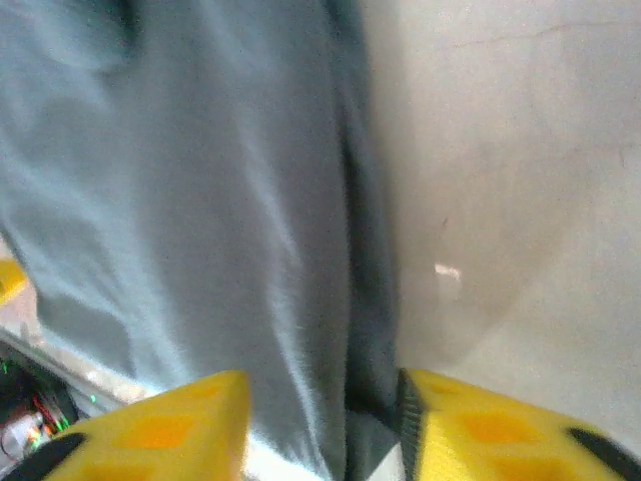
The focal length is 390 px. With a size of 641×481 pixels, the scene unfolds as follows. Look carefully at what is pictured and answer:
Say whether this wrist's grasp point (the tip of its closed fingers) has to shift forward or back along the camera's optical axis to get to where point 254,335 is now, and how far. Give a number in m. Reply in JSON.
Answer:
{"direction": "forward", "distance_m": 0.044}

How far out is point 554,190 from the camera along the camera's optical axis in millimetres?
82

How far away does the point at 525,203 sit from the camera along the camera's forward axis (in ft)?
0.28

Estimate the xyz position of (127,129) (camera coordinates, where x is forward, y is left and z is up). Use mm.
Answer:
(143, 69, 41)

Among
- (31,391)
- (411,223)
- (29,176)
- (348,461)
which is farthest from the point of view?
(31,391)

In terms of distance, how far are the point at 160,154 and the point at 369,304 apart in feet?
0.28

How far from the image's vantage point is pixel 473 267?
9.8 centimetres

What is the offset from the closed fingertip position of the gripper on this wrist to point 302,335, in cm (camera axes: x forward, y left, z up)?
(2.0, 0.5, 0.8)

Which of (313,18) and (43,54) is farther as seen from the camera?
(43,54)

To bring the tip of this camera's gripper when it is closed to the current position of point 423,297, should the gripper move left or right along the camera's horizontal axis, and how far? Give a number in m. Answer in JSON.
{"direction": "right", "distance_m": 0.028}

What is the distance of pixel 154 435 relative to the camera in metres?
0.07

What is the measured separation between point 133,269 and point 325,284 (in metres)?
0.10

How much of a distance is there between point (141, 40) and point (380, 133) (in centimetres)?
8.5

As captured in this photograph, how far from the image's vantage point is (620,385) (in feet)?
0.29

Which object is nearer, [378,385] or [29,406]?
[378,385]

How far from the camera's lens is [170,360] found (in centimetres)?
17.0

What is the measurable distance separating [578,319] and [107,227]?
174 millimetres

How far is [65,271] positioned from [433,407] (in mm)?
211

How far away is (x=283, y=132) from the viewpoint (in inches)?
3.89

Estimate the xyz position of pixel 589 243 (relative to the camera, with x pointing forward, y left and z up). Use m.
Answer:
(0.082, -0.057, 0.000)

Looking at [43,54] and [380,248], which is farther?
[43,54]

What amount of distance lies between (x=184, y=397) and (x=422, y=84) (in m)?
0.08

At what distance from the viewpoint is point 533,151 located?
8.2cm

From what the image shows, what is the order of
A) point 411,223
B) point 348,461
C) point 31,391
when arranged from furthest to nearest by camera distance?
point 31,391 → point 348,461 → point 411,223

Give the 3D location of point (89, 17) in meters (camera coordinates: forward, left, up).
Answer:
(0.124, 0.072, 0.071)

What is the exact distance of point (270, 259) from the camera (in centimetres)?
11.6

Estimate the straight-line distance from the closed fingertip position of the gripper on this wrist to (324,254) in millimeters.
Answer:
34
